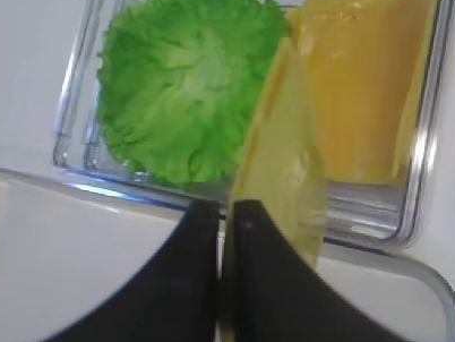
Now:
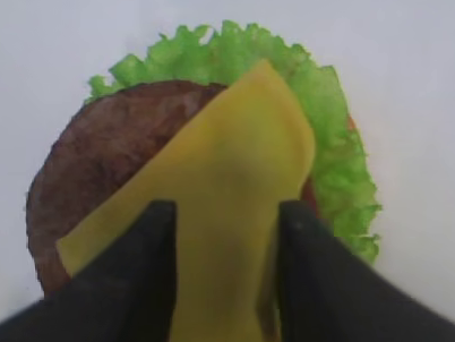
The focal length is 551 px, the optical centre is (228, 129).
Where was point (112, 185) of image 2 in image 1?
out of view
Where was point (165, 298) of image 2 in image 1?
on the gripper
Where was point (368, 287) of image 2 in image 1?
on the gripper
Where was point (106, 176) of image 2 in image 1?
out of view
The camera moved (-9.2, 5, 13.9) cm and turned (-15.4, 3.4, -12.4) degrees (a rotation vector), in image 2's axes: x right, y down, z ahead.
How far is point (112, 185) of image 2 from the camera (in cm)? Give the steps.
In image 1: out of view, so can't triangulate
Depth by eye ≈ 17.6 cm
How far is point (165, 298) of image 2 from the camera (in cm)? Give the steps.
In image 1: it moves with the camera, so can't triangulate
Depth by eye ≈ 10.7 cm
